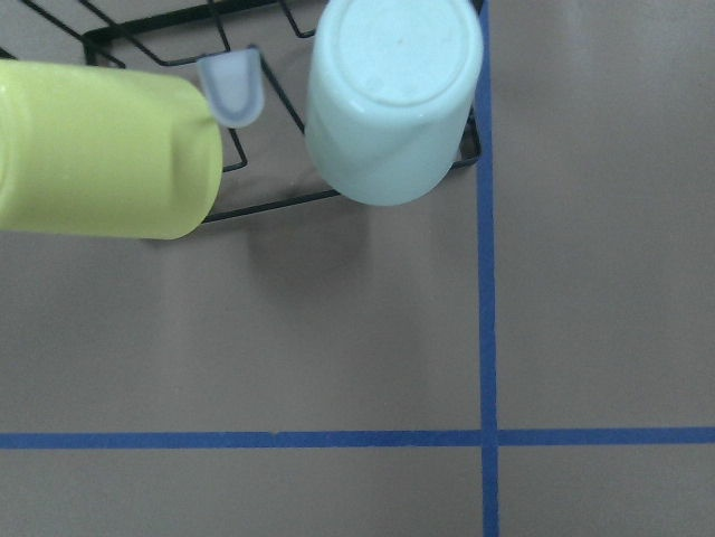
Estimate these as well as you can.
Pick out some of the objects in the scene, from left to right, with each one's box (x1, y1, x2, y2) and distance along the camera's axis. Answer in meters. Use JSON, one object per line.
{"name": "black wire dish rack", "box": [0, 0, 482, 223], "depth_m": 0.338}
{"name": "yellow green cup", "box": [0, 60, 222, 239], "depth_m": 0.187}
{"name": "light blue cup", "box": [306, 0, 484, 206], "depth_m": 0.172}

